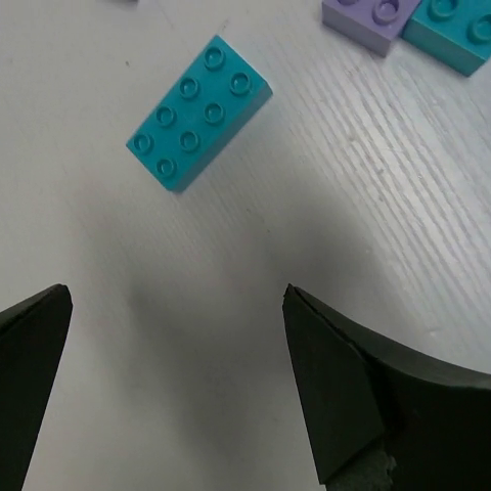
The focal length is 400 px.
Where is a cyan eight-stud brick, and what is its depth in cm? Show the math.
Pixel: (198, 114)
Edges: (147, 169), (246, 62)
Size in the image = √((246 - 147)² + (169 - 62)²) = 146 px
Physical size ≈ 6.3 cm
Depth = focal length × physical size / size in the image = 400 × 6.3 / 146 = 17.3 cm
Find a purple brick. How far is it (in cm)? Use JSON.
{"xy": [367, 18], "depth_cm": 15.0}
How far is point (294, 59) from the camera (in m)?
0.18
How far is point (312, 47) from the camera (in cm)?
17.4
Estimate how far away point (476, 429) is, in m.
0.05
